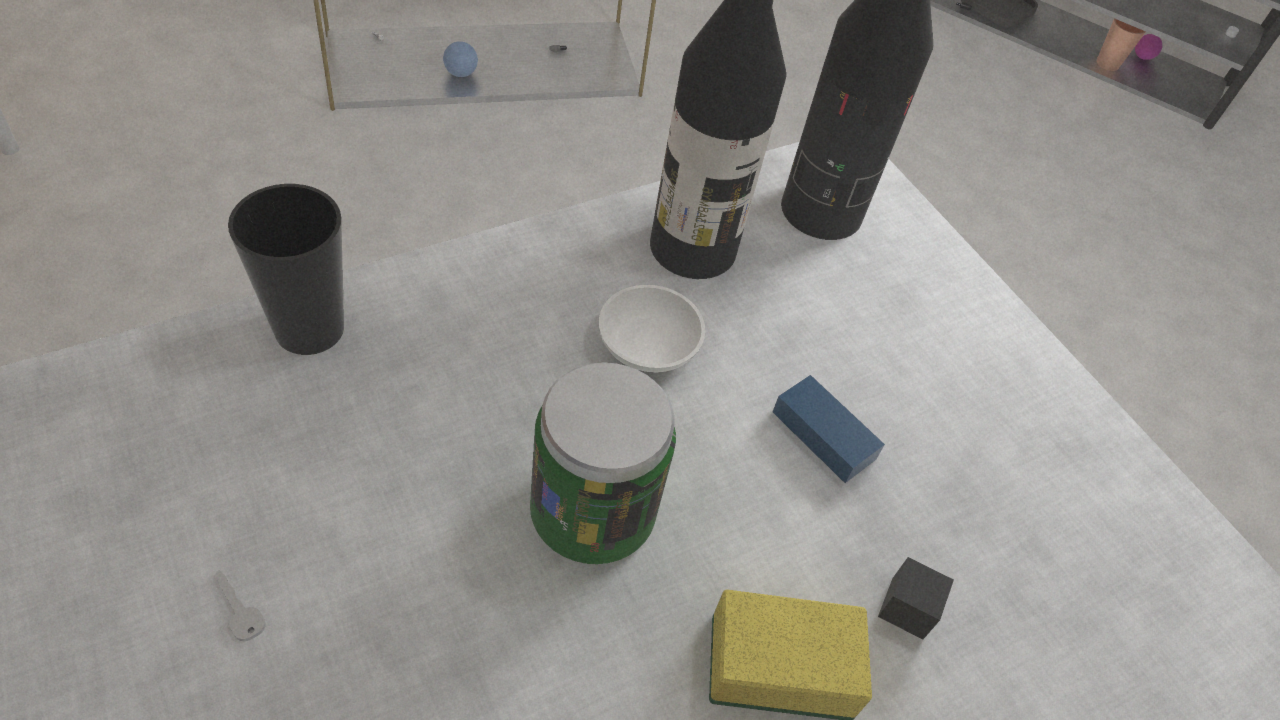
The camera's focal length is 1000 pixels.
distant one of the sponge seen at (790, 656), the block seen at (828, 428) - the block
distant one of the jar seen at (600, 462), the spot at (884, 111) - the spot at (884, 111)
distant one of the bowl seen at (651, 328), the spot at (1071, 656) - the bowl seen at (651, 328)
distant one of the spot at (258, 136), the spot at (83, 596) - the spot at (258, 136)
the spot at (1014, 651) to the sponge seen at (790, 656) dist - 17.2 cm
camera depth of the spot at (882, 444) - 73.5 cm
distance from camera to the spot at (1014, 651) - 67.0 cm
